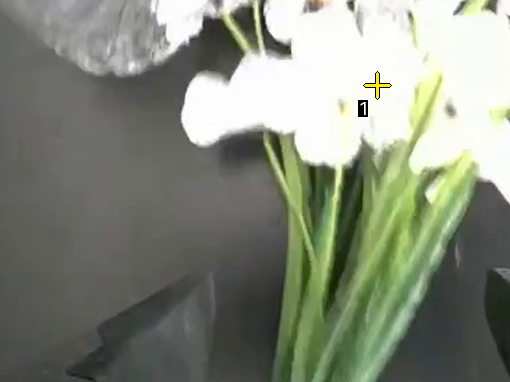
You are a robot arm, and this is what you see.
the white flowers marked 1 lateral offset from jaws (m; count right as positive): 0.006
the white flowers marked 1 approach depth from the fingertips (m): 0.036
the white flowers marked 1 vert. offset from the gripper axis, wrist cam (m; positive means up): 0.044
